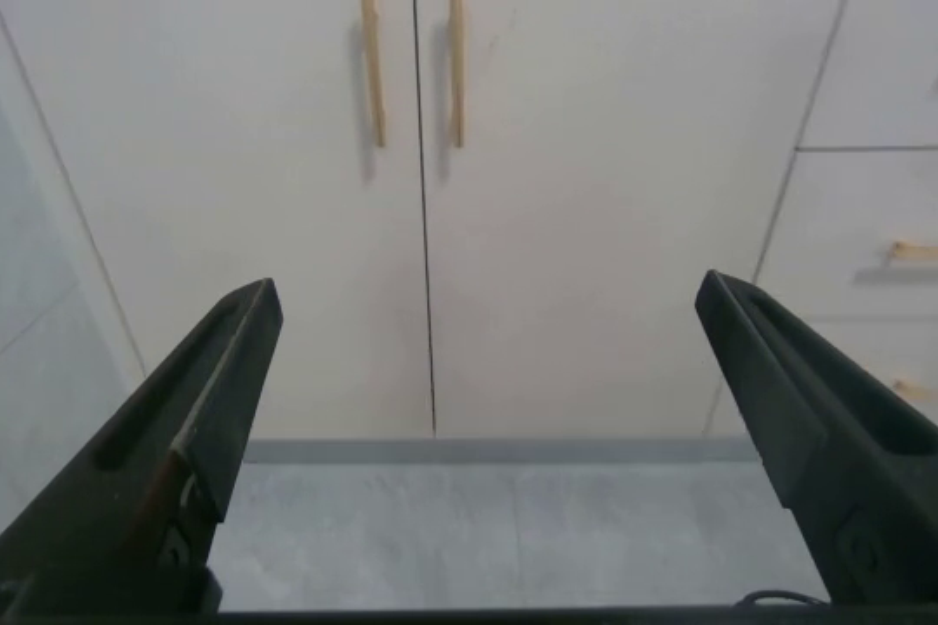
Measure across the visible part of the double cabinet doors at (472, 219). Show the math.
True size ≈ 78.3 cm
Opposite edges: (87, 219), (768, 219)
Apparent size = 768 - 87 = 681 px
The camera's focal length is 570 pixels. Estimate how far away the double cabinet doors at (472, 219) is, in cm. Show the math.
Depth = focal length × true size / apparent size = 570 × 78.3 / 681 = 65.5 cm
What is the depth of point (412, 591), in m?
0.761
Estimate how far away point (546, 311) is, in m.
0.720
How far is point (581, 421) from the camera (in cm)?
83.3
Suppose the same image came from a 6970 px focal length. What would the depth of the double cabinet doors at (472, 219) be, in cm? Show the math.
Depth = focal length × true size / apparent size = 6970 × 78.3 / 681 = 801.4 cm
